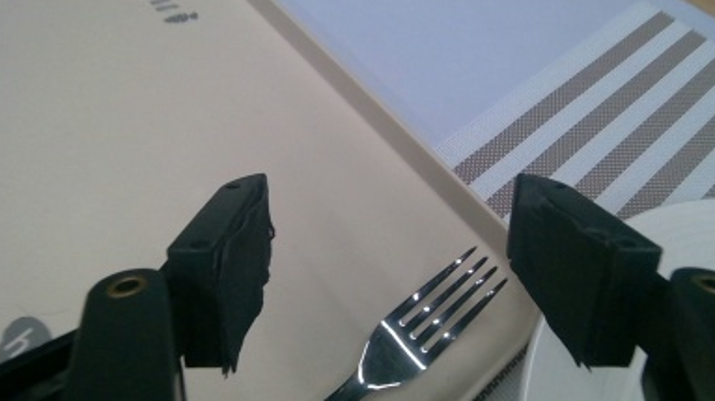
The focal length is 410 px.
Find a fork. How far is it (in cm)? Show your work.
Location: (396, 357)
Opposite edges: (391, 314), (436, 359)
Size in the image = sqrt((436 - 391)^2 + (359 - 314)^2) = 64 px
Physical size ≈ 2.4 cm
Depth = focal length * physical size / size in the image = 410 * 2.4 / 64 = 15.4 cm
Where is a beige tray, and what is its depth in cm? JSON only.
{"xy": [127, 107], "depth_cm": 21.2}
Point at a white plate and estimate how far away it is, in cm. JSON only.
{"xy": [699, 230], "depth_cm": 15.4}
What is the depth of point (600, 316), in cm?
7.2
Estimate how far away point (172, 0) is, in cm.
25.4
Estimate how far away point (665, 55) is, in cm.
25.3
